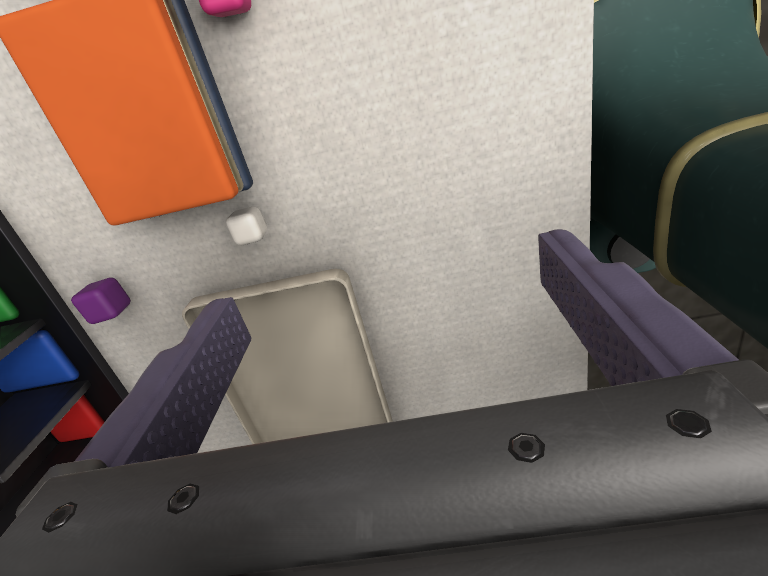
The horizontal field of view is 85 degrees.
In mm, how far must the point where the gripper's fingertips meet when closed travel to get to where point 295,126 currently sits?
228

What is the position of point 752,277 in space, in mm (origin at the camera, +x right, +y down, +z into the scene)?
(367, -10, 414)

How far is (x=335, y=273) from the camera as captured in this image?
0.37 metres

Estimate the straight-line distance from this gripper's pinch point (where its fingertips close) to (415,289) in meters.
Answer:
0.25

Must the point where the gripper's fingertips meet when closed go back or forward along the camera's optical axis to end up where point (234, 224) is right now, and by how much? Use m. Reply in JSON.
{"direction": "forward", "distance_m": 0.188}

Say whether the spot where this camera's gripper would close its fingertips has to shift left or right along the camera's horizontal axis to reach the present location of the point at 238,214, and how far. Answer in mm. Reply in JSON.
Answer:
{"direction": "left", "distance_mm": 120}

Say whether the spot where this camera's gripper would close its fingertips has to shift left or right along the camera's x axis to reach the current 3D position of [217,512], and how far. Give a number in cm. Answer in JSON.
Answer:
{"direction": "left", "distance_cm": 2.4}

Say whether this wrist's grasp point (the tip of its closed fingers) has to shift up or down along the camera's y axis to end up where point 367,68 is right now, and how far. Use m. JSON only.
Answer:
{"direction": "up", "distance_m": 0.163}

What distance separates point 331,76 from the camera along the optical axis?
0.31 meters

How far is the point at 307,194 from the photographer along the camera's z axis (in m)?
0.35

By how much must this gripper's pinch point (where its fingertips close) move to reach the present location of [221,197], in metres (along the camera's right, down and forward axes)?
(-0.121, -0.068, 0.155)

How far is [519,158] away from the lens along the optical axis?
0.34 metres

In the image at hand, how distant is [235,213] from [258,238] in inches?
1.10

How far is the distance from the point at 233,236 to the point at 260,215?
0.094ft

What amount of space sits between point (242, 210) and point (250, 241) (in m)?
0.03

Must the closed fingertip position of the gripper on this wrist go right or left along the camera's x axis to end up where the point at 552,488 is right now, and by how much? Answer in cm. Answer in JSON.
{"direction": "right", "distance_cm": 2.0}

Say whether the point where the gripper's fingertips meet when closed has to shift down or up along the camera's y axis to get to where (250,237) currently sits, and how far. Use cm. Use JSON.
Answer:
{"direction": "up", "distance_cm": 4.3}

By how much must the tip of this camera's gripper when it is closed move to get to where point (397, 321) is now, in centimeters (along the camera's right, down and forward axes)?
(1.3, 3.3, 26.5)

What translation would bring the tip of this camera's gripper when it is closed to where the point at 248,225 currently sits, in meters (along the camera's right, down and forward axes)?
(-0.111, -0.052, 0.188)

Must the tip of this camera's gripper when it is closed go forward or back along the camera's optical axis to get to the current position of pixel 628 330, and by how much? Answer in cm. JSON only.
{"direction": "back", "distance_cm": 6.2}
